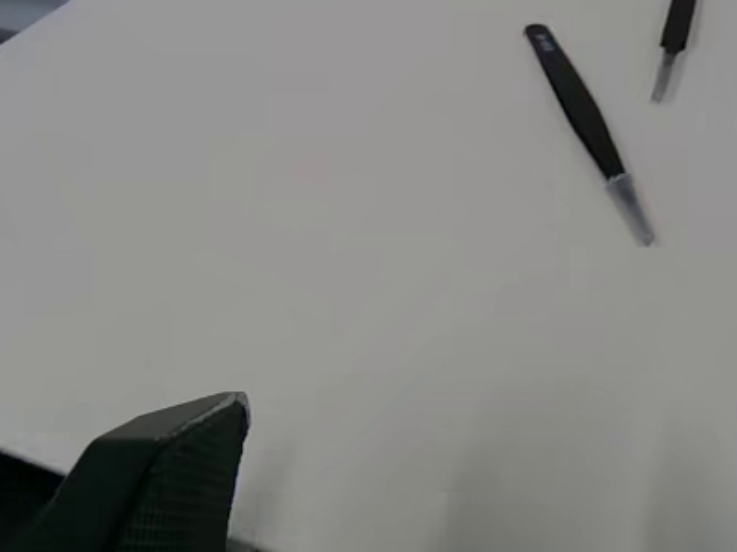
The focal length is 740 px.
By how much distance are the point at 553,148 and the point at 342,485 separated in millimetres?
116

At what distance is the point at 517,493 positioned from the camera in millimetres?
135

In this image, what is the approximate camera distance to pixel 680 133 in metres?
0.207

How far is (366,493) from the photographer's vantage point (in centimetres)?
14.2

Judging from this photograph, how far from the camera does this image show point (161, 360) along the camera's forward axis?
17.4cm

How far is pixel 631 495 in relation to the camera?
0.428 ft

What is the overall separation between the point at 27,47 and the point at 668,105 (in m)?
0.240

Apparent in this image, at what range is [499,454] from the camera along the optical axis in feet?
0.465

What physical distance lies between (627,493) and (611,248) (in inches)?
2.65

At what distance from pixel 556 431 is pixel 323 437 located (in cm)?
4.8

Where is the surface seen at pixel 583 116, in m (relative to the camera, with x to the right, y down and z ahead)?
(0.063, -0.047, 0.215)

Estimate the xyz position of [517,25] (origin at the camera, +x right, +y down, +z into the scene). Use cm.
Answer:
(5.2, -8.7, 26.0)

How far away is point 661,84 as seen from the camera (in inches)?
8.87

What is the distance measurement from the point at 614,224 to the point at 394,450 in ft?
0.272

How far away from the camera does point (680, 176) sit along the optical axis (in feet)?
0.635

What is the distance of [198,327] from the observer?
0.179 m

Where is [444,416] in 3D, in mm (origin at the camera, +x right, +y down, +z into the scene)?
(16, 29, 150)
